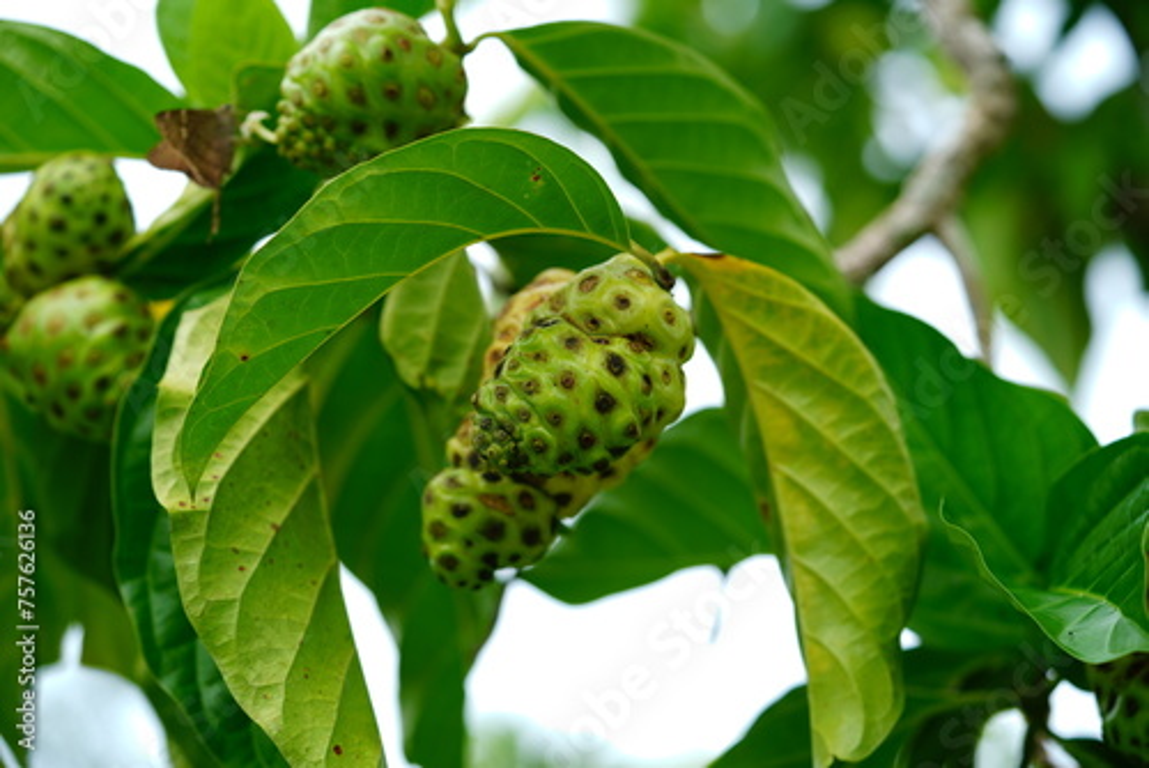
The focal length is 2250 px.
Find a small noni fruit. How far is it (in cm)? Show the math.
Pixel: (587, 375)
Edges: (495, 467), (667, 293)
Apparent span = sqrt((667 - 495)**2 + (467 - 293)**2) = 245 px
Physical span ~ 6.1 cm
Distance from the camera = focal length * physical span / apparent span = 2250 * 6.1 / 245 = 56.0 cm
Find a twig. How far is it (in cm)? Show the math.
Pixel: (968, 279)
Edges: (950, 217), (991, 362)
Apparent span = sqrt((991 - 950)**2 + (362 - 217)**2) = 151 px
Physical span ~ 6.0 cm
Distance from the camera = focal length * physical span / apparent span = 2250 * 6.0 / 151 = 89.4 cm
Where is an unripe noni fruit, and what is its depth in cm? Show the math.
Pixel: (366, 90)
Edges: (276, 129), (453, 54)
Apparent span = sqrt((453 - 276)**2 + (129 - 54)**2) = 192 px
Physical span ~ 5.1 cm
Distance from the camera = focal length * physical span / apparent span = 2250 * 5.1 / 192 = 59.8 cm
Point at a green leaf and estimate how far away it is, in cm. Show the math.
Pixel: (384, 254)
Edges: (178, 447), (559, 148)
Apparent span = sqrt((559 - 178)**2 + (447 - 148)**2) = 484 px
Physical span ~ 11.6 cm
Distance from the camera = focal length * physical span / apparent span = 2250 * 11.6 / 484 = 53.9 cm
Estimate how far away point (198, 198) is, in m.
0.657
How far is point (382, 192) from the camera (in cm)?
53.7
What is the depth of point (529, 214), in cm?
56.3
